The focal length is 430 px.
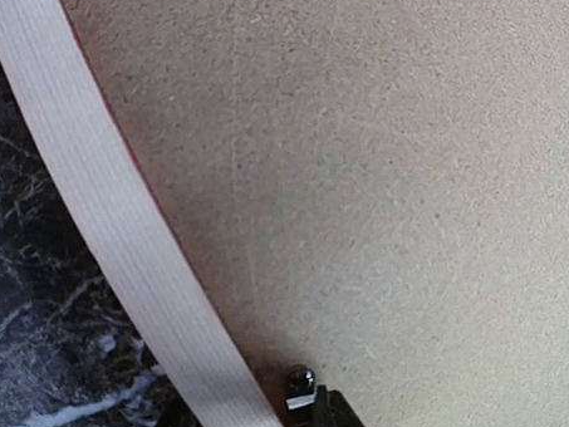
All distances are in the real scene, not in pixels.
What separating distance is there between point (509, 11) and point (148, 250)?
0.383 ft

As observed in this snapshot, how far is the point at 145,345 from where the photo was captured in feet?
0.326

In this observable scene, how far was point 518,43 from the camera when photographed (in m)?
0.108

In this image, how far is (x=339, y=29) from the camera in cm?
9.5

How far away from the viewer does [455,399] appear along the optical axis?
4.63 inches

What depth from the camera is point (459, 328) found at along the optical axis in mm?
113

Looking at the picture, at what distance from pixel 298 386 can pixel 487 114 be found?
0.086 meters

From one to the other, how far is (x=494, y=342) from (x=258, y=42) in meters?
0.108

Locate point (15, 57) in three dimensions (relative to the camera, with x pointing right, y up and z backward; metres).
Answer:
(-0.051, 0.029, -0.067)

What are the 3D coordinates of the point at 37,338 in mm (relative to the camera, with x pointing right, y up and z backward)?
(-60, -32, -92)

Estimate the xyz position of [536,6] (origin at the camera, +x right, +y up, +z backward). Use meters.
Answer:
(0.081, 0.063, -0.109)

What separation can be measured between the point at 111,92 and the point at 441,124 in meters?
0.080

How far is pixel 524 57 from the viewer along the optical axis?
109 mm

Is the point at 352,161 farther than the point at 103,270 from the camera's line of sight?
Yes

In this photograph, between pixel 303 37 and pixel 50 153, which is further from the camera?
pixel 303 37

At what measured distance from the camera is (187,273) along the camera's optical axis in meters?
0.081

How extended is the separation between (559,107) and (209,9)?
0.109m

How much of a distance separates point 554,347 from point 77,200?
152 millimetres

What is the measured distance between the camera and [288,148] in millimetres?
96

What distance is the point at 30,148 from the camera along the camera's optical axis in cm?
8.6

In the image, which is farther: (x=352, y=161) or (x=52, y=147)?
(x=352, y=161)
